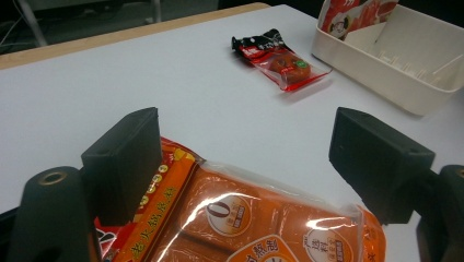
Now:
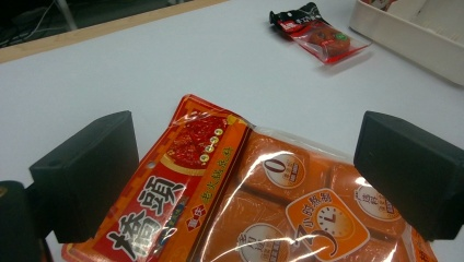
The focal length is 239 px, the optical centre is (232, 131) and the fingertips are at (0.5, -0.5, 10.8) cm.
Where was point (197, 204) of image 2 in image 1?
[126, 259]
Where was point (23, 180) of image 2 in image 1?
out of view
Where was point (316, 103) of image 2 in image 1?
[274, 133]
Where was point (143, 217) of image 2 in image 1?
out of view
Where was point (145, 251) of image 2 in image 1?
out of view
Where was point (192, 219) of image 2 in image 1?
out of view
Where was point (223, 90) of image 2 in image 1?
[176, 119]
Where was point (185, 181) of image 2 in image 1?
[116, 230]
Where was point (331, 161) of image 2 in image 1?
[281, 201]
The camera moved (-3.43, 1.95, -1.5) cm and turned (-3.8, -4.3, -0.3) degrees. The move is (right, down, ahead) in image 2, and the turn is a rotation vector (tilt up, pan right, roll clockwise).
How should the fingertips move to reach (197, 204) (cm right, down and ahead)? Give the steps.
In image 1: (126, 259)
Lens distortion: small
With the camera's turn undone = (126, 259) rotated by (3.8, 4.3, 0.3) degrees = (149, 235)
Disparity in x = 149 - 197 = -48 px
Pixels from centre = 149 - 232 = -83 px
Depth = (focal length * move right - pixels from centre * move ahead) / disparity = (239 * (-3.43) - (-83) * (-1.5)) / (-48) = (-819.77 - 124.5) / (-48) = -944.27 / (-48) = 19.7 cm
Right of the camera = (x - centre x) * depth / focal length = (197 - 232) * 19.7 / 239 = -2.9 cm
Down from the camera = (y - centre y) * depth / focal length = (204 - 131) * 19.7 / 239 = 6.0 cm
Offset = (right, down, depth) - fingertips = (-2.9, 6.0, 19.7) - (0.5, -0.5, 10.8) = (-3.4, 6.5, 8.9) cm
Between the fingers? no
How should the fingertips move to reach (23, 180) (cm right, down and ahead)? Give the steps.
In image 1: out of view, so can't triangulate
Depth by eye: about 20.3 cm
Right of the camera: about -18.0 cm
Down from the camera: about 4.2 cm
Offset = (right, down, depth) - fingertips = (-18.0, 4.2, 20.3) - (0.5, -0.5, 10.8) = (-18.5, 4.7, 9.5) cm
Between the fingers? no
